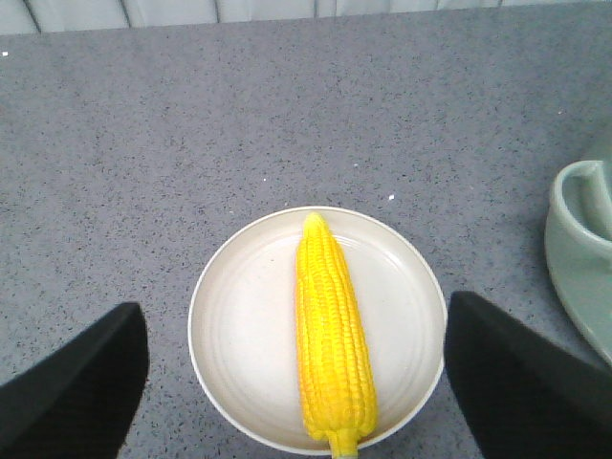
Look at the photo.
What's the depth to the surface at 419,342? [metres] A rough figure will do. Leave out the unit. 0.36
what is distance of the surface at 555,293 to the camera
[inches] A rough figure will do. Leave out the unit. 15
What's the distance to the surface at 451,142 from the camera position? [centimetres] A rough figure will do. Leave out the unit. 49
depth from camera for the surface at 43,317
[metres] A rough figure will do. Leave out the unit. 0.40
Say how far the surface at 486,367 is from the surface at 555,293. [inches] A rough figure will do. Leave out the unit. 13
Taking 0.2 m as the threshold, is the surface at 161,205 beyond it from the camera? Yes
